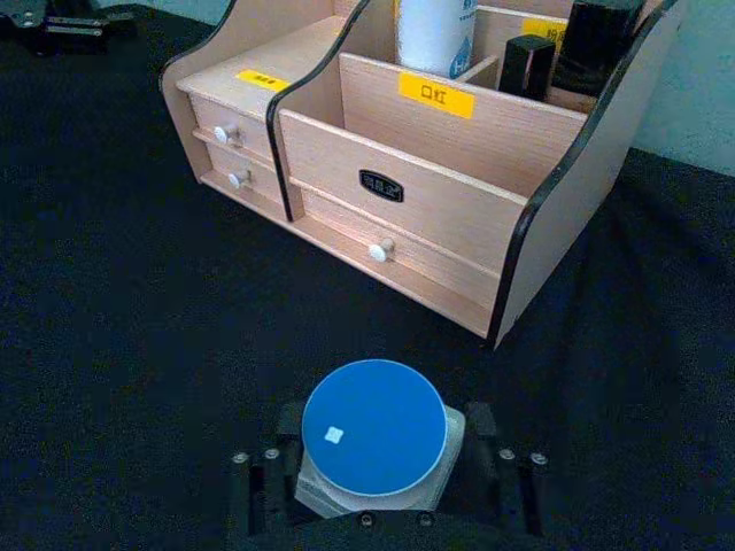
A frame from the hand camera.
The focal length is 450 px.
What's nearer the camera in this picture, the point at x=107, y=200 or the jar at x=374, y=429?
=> Closer: the jar at x=374, y=429
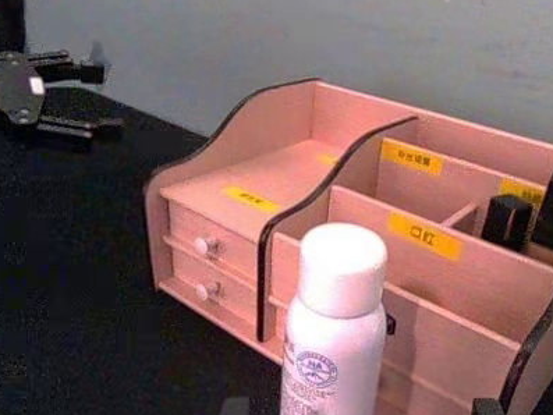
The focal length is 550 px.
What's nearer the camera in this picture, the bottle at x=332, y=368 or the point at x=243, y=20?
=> Closer: the bottle at x=332, y=368
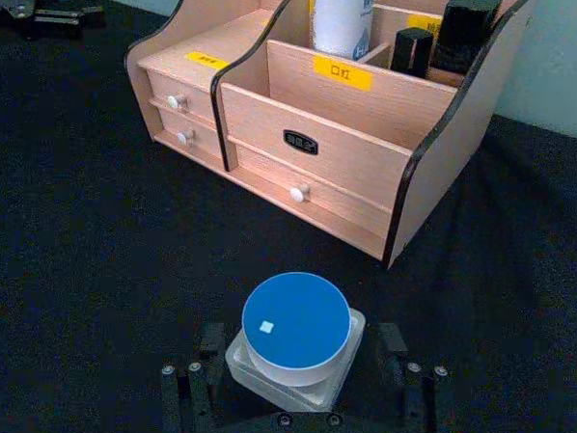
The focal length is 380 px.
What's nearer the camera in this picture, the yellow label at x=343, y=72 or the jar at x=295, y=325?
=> Closer: the jar
